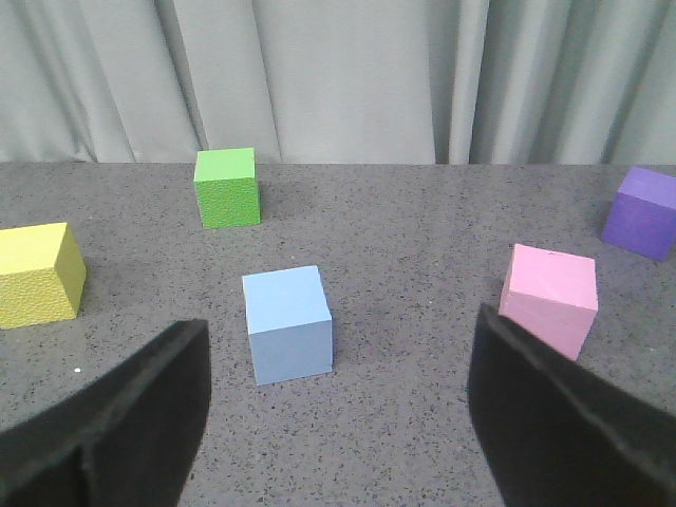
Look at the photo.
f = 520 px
Query: Tell me the distance between the camera and the surface at column 343, row 284. Answer in m. A rough figure will do.
Result: ~0.49 metres
Query: Determine whether the surface at column 337, row 129 is positioned farther from the camera than the surface at column 282, row 389. True or false?
Result: true
Query: How far off is the surface at column 343, row 284 from the surface at column 337, row 129, in m? A rough figure will do.
Result: ~0.23 metres
Query: Is the surface at column 99, row 223 further away from the camera than the surface at column 221, row 298? True or false?
Result: true
Query: What's the camera's distance to the surface at column 118, row 26, in m? A rough figure will do.
Result: ~0.55 metres
Query: Please verify whether the lens is less than 1.2 metres from the surface at column 646, row 82. True or false?
Result: true
Query: For the log: distance between the surface at column 221, row 298 and the surface at column 282, row 389, in m? A rough figure will do.
Result: ~0.12 metres
